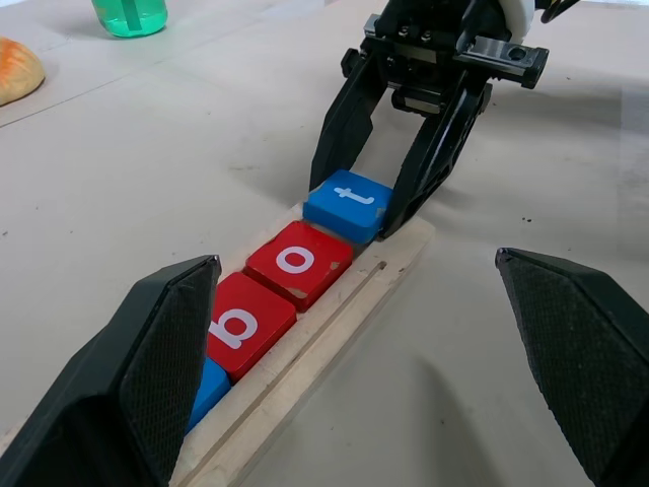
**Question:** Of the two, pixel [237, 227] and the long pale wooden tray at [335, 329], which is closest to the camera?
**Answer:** the long pale wooden tray at [335, 329]

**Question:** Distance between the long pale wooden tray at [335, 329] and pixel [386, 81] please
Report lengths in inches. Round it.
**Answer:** 5in

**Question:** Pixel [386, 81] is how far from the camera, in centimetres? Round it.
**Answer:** 20cm

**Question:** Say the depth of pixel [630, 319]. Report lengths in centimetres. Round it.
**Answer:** 6cm

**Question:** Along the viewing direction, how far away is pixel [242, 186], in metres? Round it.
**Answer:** 0.21m

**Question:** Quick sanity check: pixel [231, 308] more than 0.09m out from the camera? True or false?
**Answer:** true

